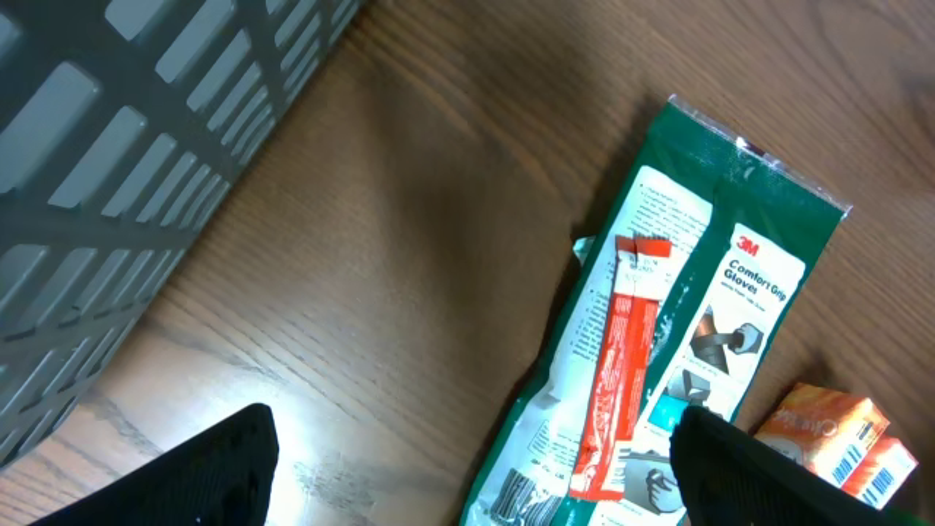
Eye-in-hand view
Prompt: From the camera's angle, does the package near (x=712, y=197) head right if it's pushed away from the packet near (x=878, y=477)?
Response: no

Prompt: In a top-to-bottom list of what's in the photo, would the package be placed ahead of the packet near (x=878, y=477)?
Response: yes

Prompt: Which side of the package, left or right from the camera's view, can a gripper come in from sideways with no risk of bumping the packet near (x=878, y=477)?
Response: left

